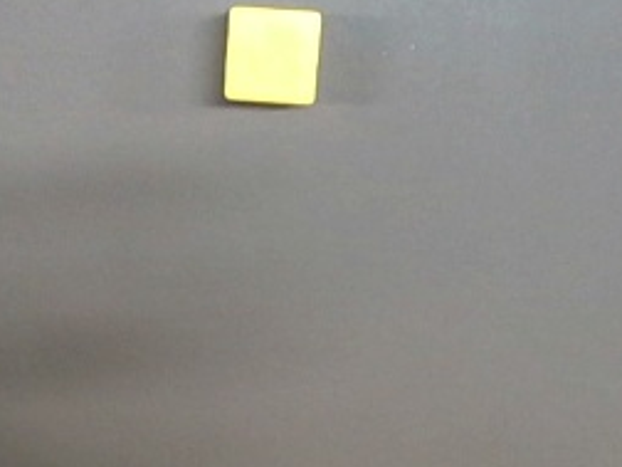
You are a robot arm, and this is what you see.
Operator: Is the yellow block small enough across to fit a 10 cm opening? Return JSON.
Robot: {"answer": true}
